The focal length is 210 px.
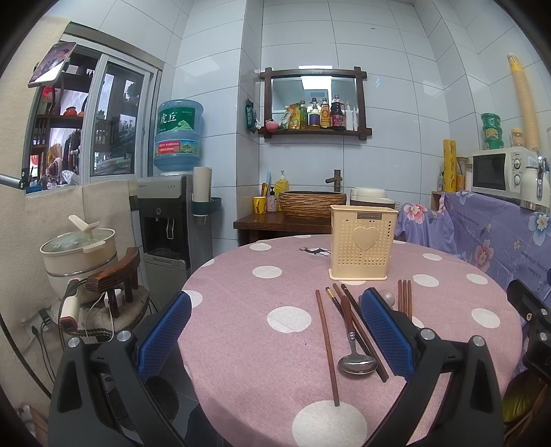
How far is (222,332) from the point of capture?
0.272 m

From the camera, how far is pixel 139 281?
1.003 meters

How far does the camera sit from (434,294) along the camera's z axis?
33.1 cm

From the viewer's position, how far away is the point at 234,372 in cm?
19.9

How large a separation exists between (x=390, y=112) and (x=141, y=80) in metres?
1.662

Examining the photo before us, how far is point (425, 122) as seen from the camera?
111.6 centimetres

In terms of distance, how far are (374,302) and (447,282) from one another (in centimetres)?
46.0

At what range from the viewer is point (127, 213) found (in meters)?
0.909

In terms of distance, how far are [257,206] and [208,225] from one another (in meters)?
0.342

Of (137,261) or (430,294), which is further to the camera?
(137,261)

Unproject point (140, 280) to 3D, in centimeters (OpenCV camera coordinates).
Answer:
(-78.1, 28.7, 101.4)

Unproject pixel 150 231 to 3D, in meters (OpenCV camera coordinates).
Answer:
(-0.679, 0.006, 0.997)

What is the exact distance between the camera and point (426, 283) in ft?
1.249

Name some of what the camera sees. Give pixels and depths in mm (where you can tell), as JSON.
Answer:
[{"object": "basin", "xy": [312, 205], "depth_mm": 1027}, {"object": "cream perforated utensil holder", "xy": [362, 249], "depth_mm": 414}, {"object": "round pink dotted table", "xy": [241, 344], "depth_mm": 250}, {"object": "water dispenser", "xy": [165, 220]}, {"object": "pot", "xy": [79, 248]}]

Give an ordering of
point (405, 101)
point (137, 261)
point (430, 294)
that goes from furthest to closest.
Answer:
point (405, 101) → point (137, 261) → point (430, 294)

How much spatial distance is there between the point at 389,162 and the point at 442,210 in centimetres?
50.0

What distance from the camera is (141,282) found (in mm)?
1014

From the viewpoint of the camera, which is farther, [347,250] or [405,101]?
[405,101]
